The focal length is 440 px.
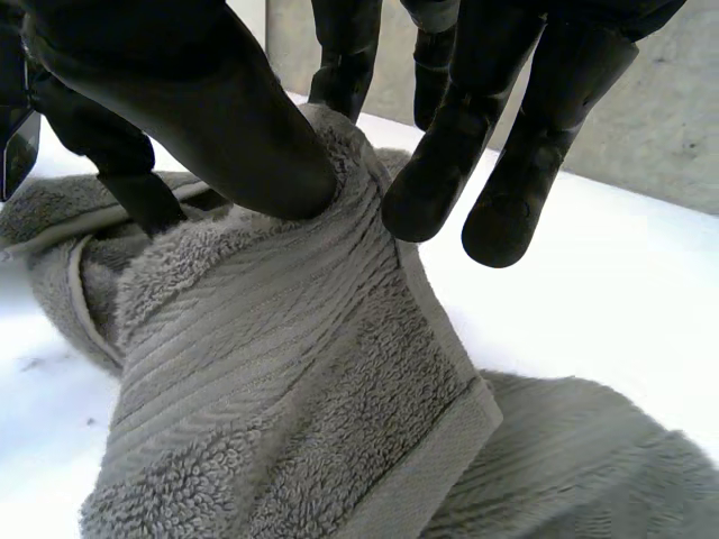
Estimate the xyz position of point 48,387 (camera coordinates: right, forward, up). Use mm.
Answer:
(-164, 234, -65)

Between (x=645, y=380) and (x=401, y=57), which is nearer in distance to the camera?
(x=645, y=380)

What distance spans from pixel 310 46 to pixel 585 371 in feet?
2.64

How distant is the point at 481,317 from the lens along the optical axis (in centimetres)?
33.4

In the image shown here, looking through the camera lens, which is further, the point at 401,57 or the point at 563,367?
the point at 401,57

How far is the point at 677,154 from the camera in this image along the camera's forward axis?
58.4 cm

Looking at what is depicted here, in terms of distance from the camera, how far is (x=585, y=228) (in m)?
0.48

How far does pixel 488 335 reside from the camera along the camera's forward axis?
320mm

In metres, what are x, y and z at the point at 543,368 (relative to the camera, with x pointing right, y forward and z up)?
(0.127, 0.298, -0.070)

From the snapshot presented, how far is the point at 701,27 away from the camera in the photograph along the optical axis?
0.53m

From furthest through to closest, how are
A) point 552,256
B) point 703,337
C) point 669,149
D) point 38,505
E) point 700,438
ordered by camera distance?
point 669,149
point 552,256
point 703,337
point 700,438
point 38,505

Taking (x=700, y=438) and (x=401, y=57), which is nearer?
(x=700, y=438)

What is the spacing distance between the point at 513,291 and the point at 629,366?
0.10 metres

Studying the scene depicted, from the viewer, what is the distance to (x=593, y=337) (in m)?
0.33

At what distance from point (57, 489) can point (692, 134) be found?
0.73 meters

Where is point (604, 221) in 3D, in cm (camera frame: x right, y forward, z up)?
(28.8, 50.8, 5.1)

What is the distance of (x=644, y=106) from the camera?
0.59 m

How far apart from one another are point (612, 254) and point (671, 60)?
30.9 centimetres

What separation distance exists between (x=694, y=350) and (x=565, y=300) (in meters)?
0.09

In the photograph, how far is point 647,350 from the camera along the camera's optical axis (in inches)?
12.44

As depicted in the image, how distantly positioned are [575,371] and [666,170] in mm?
453

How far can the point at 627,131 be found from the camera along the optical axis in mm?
608

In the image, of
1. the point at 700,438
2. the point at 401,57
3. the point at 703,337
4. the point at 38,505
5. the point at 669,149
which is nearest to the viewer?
the point at 38,505
